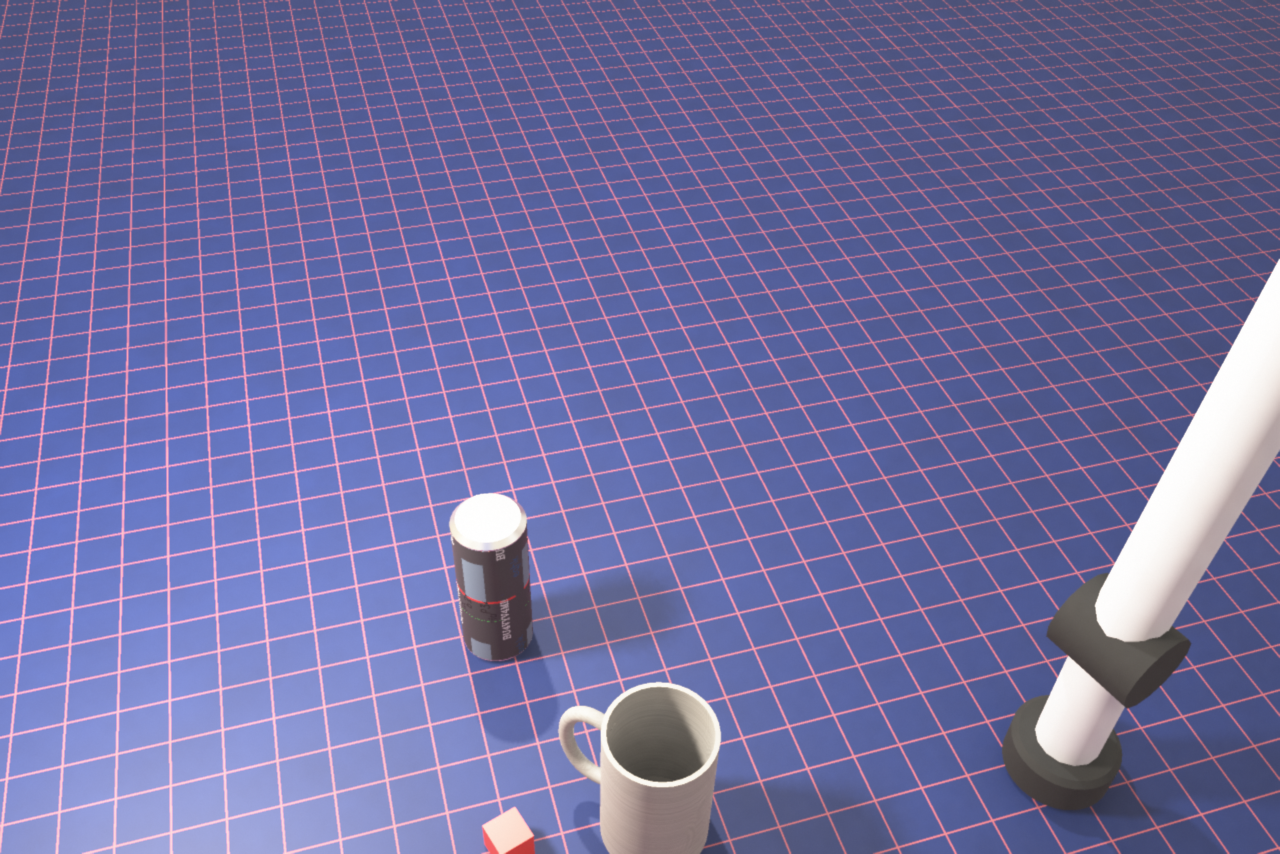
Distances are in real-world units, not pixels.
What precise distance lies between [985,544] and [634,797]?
42.4 cm

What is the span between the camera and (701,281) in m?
1.24

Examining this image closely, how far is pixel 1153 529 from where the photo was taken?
2.170 feet

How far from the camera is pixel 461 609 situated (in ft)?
2.82

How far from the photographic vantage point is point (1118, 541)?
989 mm

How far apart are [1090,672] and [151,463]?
0.78m

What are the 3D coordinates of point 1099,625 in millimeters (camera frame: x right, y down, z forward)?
(280, 121, 714)

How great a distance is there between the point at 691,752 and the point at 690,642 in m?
0.14

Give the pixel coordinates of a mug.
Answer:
(652, 751)

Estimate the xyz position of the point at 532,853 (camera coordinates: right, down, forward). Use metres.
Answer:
(-0.071, 0.280, 0.770)

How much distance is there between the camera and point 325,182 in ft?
4.48

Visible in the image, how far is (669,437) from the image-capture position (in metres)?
1.07

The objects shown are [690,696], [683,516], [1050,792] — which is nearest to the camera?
[690,696]

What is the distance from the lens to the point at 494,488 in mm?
1014

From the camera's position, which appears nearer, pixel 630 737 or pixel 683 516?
pixel 630 737

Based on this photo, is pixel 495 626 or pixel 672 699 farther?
pixel 495 626

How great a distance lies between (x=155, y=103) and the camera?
1.49m

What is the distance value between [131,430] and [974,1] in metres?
1.38
